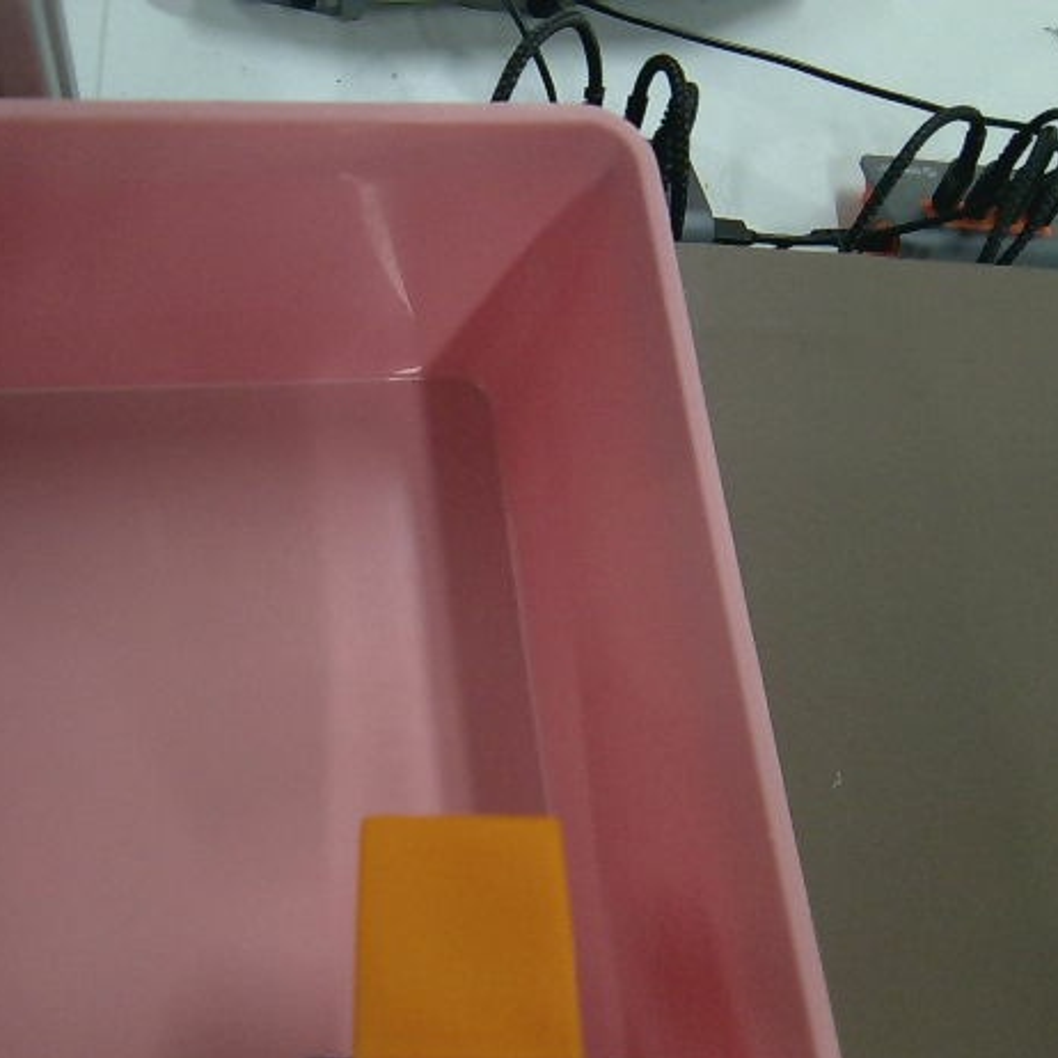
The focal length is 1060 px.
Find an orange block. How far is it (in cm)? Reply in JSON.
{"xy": [468, 978], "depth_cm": 14.2}
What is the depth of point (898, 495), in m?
0.32
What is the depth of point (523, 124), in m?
0.21
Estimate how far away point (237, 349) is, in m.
0.28
